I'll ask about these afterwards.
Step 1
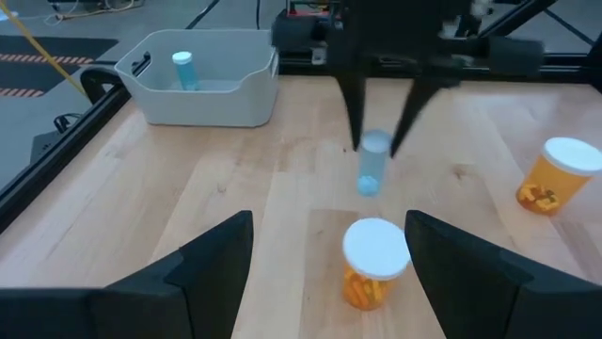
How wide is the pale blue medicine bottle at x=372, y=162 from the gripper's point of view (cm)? 2
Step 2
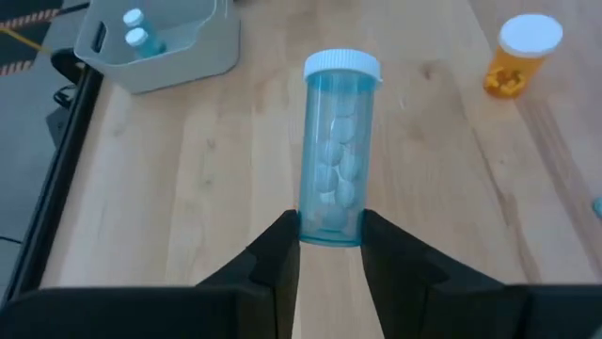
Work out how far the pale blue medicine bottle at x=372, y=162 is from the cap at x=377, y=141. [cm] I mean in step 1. 2
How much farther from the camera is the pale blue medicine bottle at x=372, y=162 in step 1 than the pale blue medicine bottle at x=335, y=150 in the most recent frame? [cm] 16
